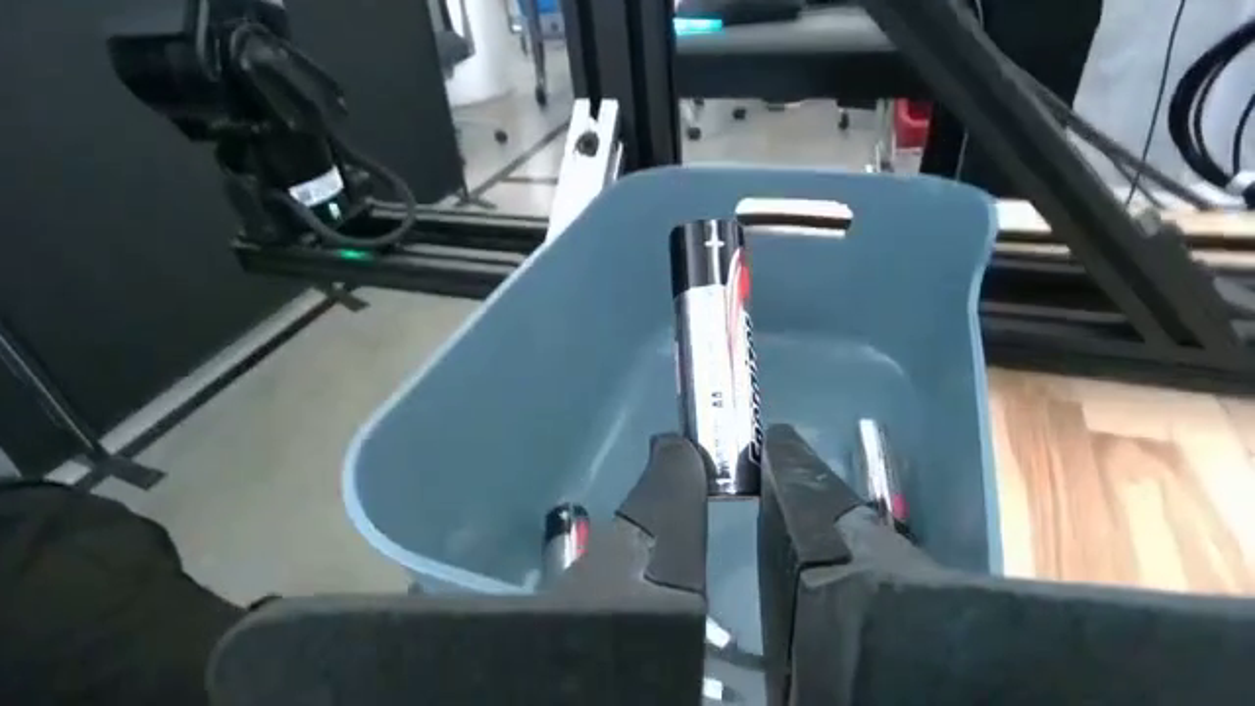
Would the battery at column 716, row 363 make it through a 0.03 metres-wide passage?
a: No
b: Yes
b
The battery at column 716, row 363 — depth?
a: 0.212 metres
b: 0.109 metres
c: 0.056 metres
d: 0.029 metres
b
